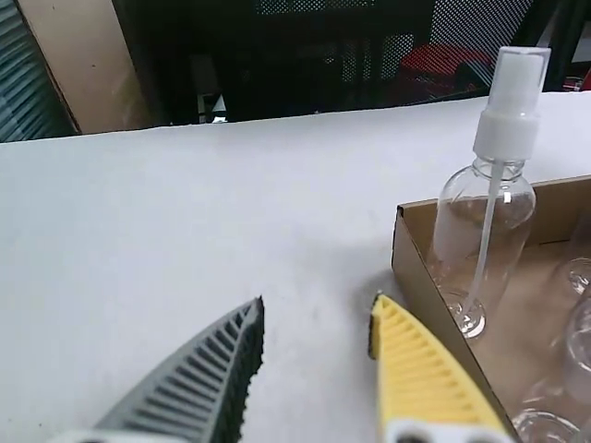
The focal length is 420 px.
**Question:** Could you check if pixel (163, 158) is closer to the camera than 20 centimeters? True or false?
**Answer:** false

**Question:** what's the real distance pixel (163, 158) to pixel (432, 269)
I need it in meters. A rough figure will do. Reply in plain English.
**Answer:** Pixel (163, 158) and pixel (432, 269) sit about 0.31 meters from each other.

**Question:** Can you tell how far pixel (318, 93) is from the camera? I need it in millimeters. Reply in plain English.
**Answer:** Relative to the camera, pixel (318, 93) sits at a depth of 695 millimeters.

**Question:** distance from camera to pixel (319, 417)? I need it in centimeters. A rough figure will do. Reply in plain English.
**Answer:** Pixel (319, 417) sits 21 centimeters from the camera.

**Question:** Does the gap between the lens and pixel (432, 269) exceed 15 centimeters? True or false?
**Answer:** true

